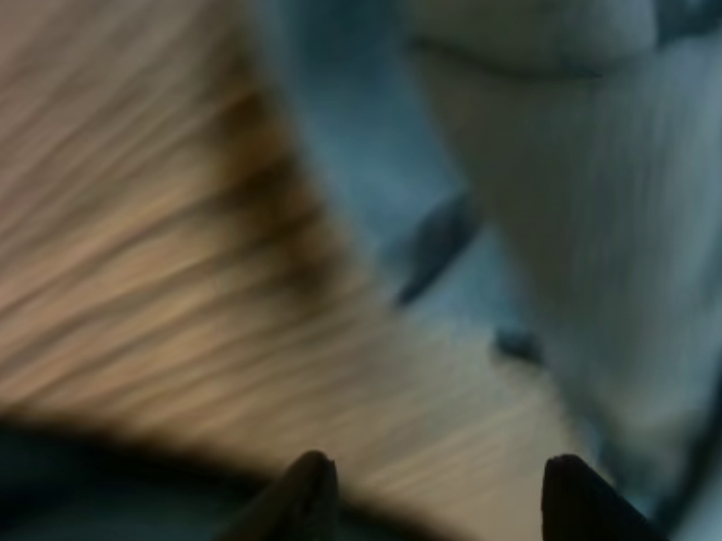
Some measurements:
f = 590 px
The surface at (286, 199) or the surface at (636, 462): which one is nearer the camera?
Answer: the surface at (286, 199)
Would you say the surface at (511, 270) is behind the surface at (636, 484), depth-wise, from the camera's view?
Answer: no
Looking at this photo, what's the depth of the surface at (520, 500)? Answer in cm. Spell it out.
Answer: thirteen centimetres
